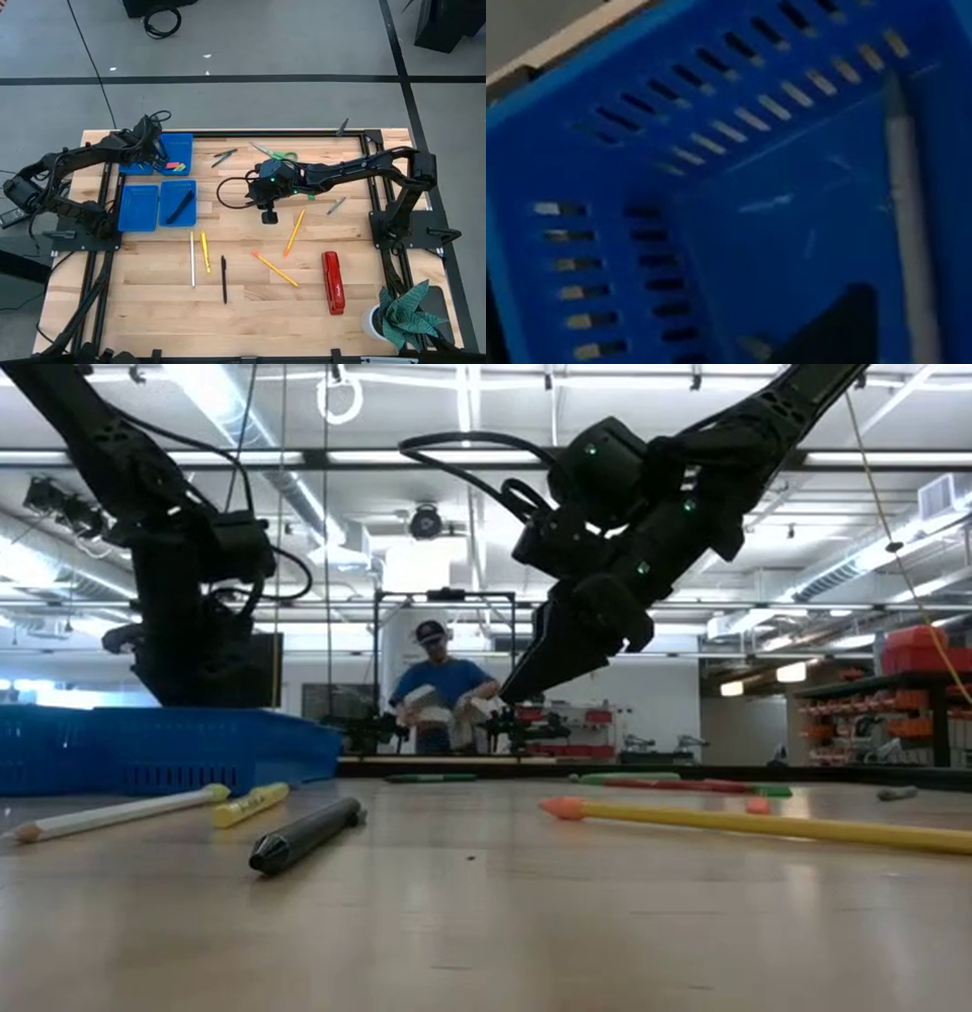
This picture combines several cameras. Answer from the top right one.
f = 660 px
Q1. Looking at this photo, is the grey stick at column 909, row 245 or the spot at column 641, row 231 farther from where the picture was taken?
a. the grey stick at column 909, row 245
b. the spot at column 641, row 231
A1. b.

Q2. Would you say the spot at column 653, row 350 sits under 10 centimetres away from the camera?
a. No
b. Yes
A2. a.

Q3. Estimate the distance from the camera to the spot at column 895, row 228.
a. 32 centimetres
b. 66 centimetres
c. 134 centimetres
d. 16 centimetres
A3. d.

